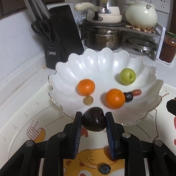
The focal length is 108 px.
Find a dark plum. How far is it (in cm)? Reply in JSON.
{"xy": [93, 121], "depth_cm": 10.7}
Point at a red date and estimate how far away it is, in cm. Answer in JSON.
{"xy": [137, 92], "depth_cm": 27.2}
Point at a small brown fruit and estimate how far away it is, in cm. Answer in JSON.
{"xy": [87, 100], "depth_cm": 25.7}
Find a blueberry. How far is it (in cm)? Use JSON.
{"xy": [104, 168], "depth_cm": 15.3}
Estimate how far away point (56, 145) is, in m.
0.065
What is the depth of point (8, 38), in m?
0.243
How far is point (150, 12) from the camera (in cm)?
34.0
